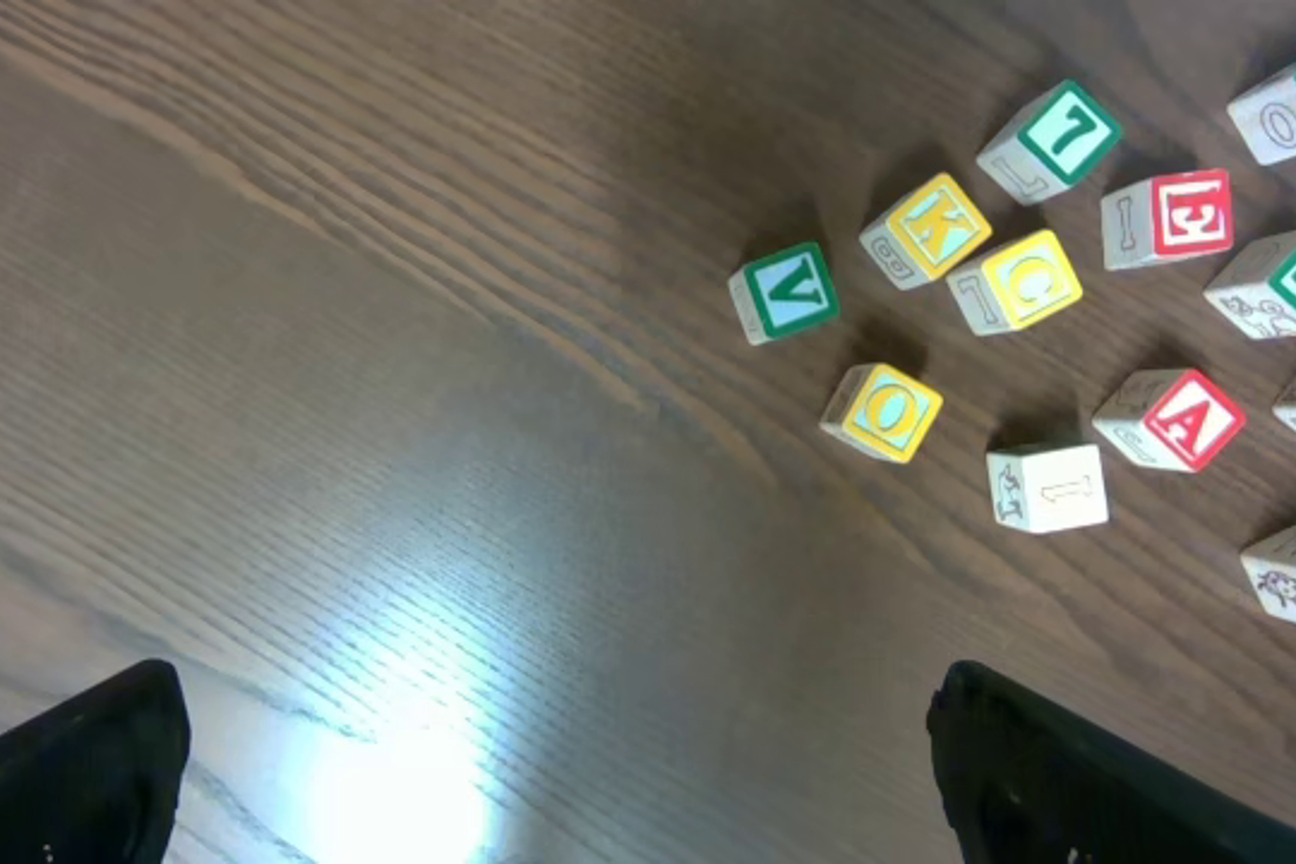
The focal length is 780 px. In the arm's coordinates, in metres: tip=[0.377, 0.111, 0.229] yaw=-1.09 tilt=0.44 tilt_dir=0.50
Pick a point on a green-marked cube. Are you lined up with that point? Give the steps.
Green-marked cube: at (781, 286)
Spot straight below the gripper: (554, 505)
Gap right in the image ~ 0.086 m
Gap up in the image ~ 0.088 m
Image right, in the arm's axes = (cos(yaw), sin(yaw)) = (cos(-1.09), sin(-1.09)) = (0.462, -0.887)
Image up, in the arm's axes = (-sin(yaw), cos(yaw)) = (0.887, 0.462)
Move = gap right * image right + gap up * image up = 0.086 * (0.462, -0.887) + 0.088 * (0.887, 0.462) = (0.118, -0.036) m
Goal = tip + move = (0.377, 0.111) + (0.118, -0.036) = (0.495, 0.075) m
Length of the move = sqrt(0.118**2 + (-0.036)**2) = 0.123 m
Lined up (within 0.02 m)? 0.123 >= 0.02, so no
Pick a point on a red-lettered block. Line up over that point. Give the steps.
Red-lettered block: at (1165, 219)
Spot straight below the gripper: (554, 505)
Gap right in the image ~ 0.230 m
Gap up in the image ~ 0.114 m
Image right, in the arm's axes = (cos(yaw), sin(yaw)) = (cos(-1.09), sin(-1.09)) = (0.462, -0.887)
Image up, in the arm's axes = (-sin(yaw), cos(yaw)) = (0.887, 0.462)
Move = gap right * image right + gap up * image up = 0.230 * (0.462, -0.887) + 0.114 * (0.887, 0.462) = (0.207, -0.151) m
Goal = tip + move = (0.377, 0.111) + (0.207, -0.151) = (0.584, -0.040) m
Length of the move = sqrt(0.207**2 + (-0.151)**2) = 0.256 m
Already lined up (within 0.02 m)? 0.256 >= 0.02, so no
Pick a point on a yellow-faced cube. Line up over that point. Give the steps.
Yellow-faced cube: at (884, 409)
Spot straight below the gripper: (554, 505)
Gap right in the image ~ 0.126 m
Gap up in the image ~ 0.041 m
Image right, in the arm's axes = (cos(yaw), sin(yaw)) = (cos(-1.09), sin(-1.09)) = (0.462, -0.887)
Image up, in the arm's axes = (-sin(yaw), cos(yaw)) = (0.887, 0.462)
Move = gap right * image right + gap up * image up = 0.126 * (0.462, -0.887) + 0.041 * (0.887, 0.462) = (0.095, -0.093) m
Goal = tip + move = (0.377, 0.111) + (0.095, -0.093) = (0.472, 0.018) m
Length of the move = sqrt(0.095**2 + (-0.093)**2) = 0.133 m
Already lined up (within 0.02 m)? 0.133 >= 0.02, so no
